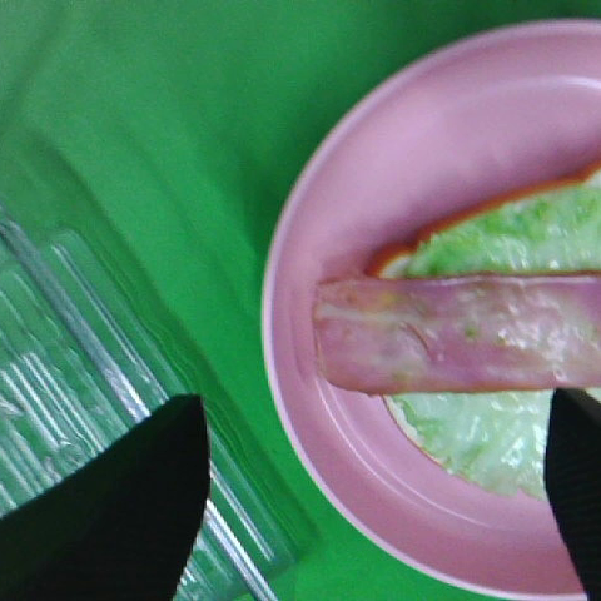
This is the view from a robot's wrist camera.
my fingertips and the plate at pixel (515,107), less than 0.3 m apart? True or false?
True

